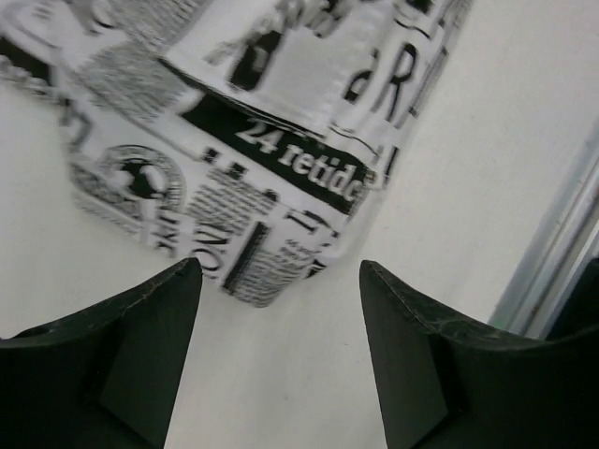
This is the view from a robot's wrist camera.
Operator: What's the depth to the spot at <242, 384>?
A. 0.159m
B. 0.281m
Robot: B.
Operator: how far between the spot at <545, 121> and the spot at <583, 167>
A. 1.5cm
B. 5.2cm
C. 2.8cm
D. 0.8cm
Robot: B.
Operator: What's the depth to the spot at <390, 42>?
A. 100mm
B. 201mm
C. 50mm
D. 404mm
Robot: B.
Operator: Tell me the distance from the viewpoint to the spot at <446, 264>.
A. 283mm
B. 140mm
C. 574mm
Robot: A.
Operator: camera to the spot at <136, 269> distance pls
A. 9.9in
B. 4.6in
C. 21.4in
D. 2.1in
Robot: A.
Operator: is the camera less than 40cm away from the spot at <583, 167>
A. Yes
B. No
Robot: A.
